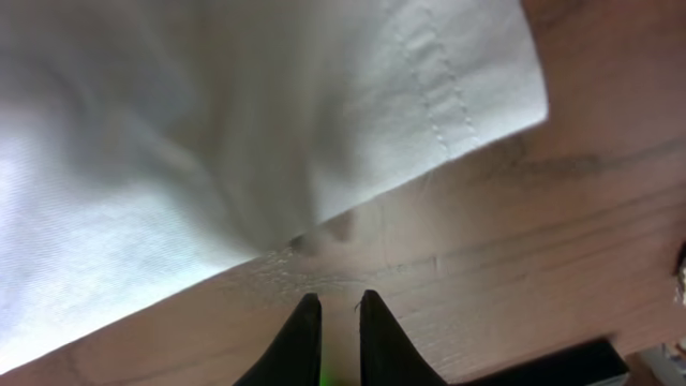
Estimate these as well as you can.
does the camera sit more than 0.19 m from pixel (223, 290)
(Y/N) N
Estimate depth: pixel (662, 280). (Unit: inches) 6.6 in
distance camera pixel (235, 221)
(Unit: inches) 3.4 in
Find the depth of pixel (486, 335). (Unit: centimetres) 17.3 cm
